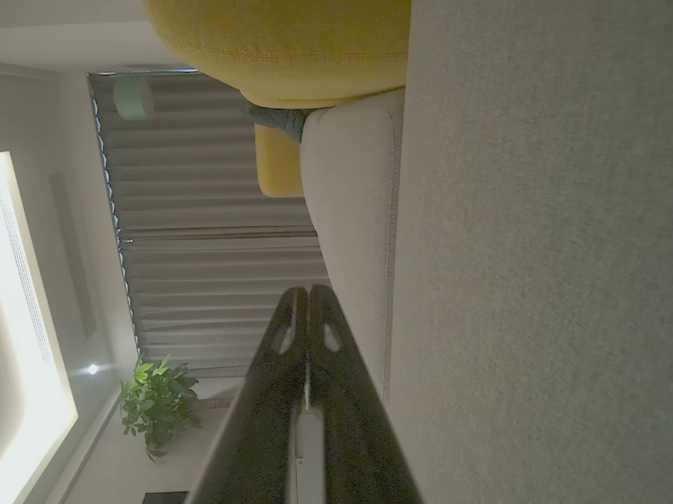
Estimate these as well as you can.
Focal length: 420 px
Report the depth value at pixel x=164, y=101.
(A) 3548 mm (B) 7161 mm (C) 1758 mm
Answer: A
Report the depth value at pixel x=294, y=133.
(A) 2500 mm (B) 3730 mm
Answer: A
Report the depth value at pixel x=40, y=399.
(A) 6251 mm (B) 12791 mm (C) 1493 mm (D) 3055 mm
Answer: D
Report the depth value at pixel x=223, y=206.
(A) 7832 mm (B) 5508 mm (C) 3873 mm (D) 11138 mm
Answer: C
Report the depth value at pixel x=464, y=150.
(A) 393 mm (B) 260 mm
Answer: B
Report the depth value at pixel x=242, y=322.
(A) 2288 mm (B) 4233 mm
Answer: B
